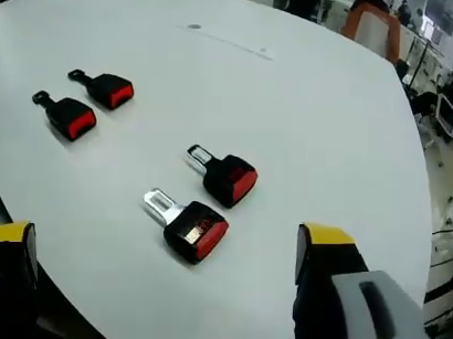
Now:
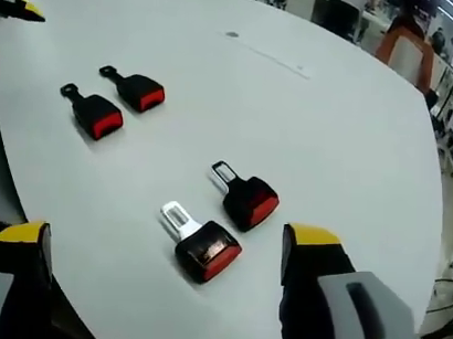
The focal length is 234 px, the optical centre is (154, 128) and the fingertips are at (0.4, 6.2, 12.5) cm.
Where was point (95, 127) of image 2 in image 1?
[70, 128]
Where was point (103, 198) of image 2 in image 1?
[85, 194]
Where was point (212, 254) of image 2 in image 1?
[201, 233]
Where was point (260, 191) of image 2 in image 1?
[237, 167]
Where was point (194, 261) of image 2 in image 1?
[184, 242]
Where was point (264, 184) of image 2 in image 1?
[240, 161]
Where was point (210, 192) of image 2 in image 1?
[189, 175]
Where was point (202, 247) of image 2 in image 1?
[190, 228]
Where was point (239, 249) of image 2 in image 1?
[226, 224]
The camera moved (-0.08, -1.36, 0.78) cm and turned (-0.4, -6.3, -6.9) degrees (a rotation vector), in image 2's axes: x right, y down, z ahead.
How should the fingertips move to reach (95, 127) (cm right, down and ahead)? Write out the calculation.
Same point in image 1: (70, 128)
Lens distortion: small
Without the rotation = (70, 128) rotated by (0.4, 6.3, 6.9) degrees = (99, 118)
Shift in y = 118 − 127 = -9 px, too small to triangulate
Depth ≈ 30.9 cm
Right of the camera = (x − centre x) × depth ÷ focal length = (95 − 154) × 30.9 ÷ 234 = -7.8 cm
Down from the camera = (y − centre y) × depth ÷ focal length = (127 − 128) × 30.9 ÷ 234 = -0.1 cm
From the fingertips = (right, down, depth) − fingertips = (-7.8, -0.1, 30.9) − (0.4, 6.2, 12.5) = (-8.2, -6.3, 18.4) cm
Between the fingers? no
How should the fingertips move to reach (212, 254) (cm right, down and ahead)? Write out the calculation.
Same point in image 1: (201, 233)
Lens distortion: too large to triangulate
Depth ≈ 18.5 cm
Right of the camera ≈ 5.2 cm
Down from the camera ≈ 11.4 cm
From the fingertips = (right, down, depth) − fingertips = (5.2, 11.4, 18.5) − (0.4, 6.2, 12.5) = (4.8, 5.2, 6.0) cm
Between the fingers? no
